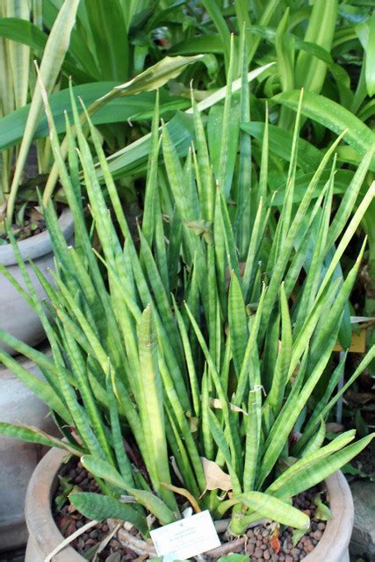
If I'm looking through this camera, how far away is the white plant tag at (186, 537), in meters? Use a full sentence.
The range from the camera to the white plant tag at (186, 537) is 1.47 metres.
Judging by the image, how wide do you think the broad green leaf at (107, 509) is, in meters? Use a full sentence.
The span of the broad green leaf at (107, 509) from edge to edge is 0.03 metres.
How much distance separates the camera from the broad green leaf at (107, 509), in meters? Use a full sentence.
The picture puts the broad green leaf at (107, 509) at a depth of 1.41 metres.
